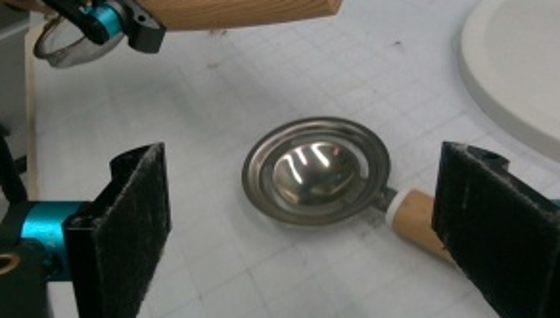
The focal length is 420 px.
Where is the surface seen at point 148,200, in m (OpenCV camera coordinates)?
(-0.028, 0.009, 0.088)

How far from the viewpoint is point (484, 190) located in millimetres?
86

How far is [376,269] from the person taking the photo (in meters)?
0.180

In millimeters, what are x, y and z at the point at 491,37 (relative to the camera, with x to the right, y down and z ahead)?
(126, -73, 253)

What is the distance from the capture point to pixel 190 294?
0.622 ft

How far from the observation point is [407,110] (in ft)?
0.795

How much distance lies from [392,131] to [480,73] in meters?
0.058

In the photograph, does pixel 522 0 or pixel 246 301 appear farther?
pixel 522 0

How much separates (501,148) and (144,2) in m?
0.189

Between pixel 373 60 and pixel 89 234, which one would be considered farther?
pixel 373 60

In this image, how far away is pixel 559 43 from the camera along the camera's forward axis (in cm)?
23.7

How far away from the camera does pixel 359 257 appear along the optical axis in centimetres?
18.5

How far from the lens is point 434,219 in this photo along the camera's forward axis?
11.3 cm

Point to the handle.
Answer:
[424, 217]

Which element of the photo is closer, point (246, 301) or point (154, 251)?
point (154, 251)

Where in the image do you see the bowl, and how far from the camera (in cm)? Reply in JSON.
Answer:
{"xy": [317, 171], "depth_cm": 21.1}

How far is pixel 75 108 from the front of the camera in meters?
0.326

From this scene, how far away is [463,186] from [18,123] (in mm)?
1817

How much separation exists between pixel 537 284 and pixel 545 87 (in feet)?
0.591
